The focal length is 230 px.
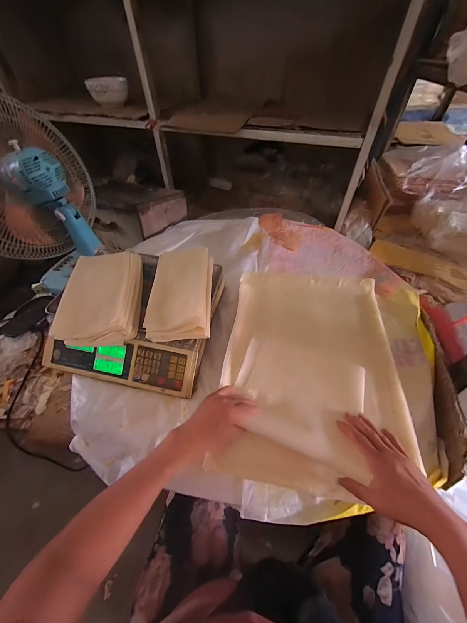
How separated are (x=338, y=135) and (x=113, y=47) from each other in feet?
5.027

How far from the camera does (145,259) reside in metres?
0.612

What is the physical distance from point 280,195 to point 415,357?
1.018 meters

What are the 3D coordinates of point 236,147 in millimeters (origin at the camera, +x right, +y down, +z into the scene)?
(17, -836, 1190)

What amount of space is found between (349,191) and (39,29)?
1.581m

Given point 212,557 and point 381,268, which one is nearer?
point 212,557

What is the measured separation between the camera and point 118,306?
442 mm

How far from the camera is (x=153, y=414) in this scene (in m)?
0.461

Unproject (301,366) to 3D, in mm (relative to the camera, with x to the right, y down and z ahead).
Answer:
(140, 113, 479)

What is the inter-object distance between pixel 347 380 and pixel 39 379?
29.15 inches

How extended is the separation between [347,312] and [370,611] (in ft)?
1.690

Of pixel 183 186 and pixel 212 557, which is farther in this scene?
pixel 183 186

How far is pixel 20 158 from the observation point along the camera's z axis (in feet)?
1.758

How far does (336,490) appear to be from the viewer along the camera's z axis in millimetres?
373

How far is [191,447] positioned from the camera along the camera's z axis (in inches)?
13.52

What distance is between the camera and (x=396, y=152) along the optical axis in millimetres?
1019

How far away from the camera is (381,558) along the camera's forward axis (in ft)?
1.314

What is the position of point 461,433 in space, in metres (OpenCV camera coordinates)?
(0.385, 0.205, 0.394)

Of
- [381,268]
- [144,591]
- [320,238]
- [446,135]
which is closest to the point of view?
[144,591]

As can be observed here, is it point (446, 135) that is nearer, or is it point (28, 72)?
point (28, 72)

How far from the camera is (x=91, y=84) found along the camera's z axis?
877 mm

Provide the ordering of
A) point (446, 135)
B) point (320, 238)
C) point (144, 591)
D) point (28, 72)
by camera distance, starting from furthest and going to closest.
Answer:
point (446, 135)
point (28, 72)
point (320, 238)
point (144, 591)

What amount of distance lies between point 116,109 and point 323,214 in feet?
3.275
